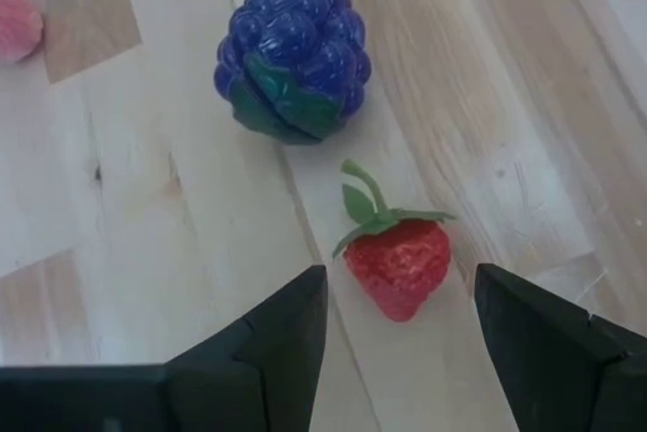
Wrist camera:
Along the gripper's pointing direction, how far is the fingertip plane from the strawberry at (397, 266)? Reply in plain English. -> Along the tool axis, the strawberry at (397, 266) sits beyond the tool tip by 0.006 metres.
